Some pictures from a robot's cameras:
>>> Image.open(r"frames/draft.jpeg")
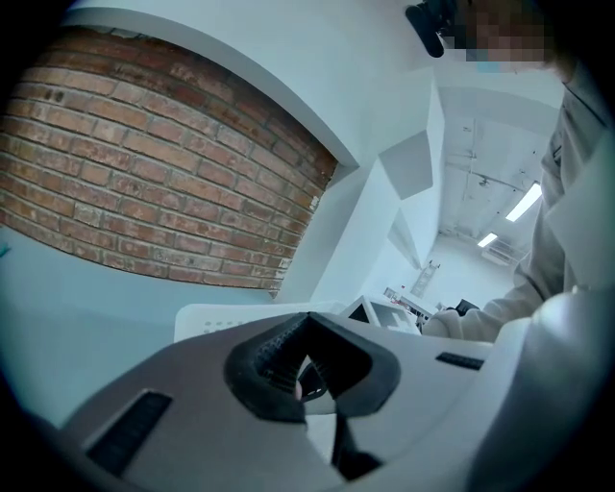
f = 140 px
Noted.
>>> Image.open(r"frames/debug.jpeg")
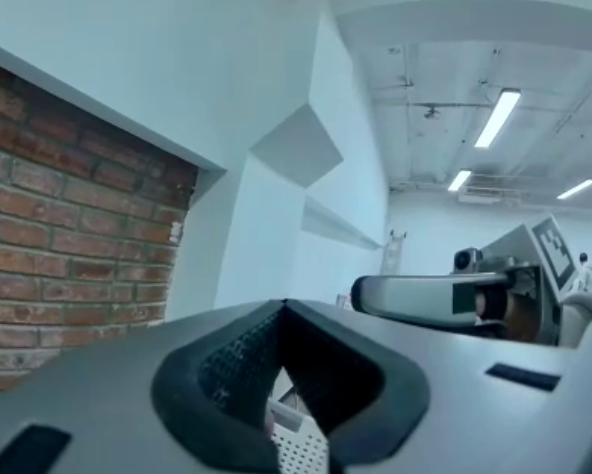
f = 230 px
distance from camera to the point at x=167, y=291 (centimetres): 65.8
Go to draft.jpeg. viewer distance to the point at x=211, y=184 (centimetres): 37.7
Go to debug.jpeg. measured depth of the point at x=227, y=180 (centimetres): 61.1
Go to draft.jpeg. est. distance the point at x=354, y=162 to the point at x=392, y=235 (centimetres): 117.5
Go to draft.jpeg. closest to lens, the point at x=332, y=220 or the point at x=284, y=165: point at x=284, y=165
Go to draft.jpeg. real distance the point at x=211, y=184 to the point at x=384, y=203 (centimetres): 71.2
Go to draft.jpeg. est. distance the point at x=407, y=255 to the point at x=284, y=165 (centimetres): 271.5
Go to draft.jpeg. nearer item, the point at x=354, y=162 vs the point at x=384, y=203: point at x=354, y=162
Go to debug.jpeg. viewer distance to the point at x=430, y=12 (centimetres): 52.5
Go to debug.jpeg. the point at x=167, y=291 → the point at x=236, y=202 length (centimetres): 36.6
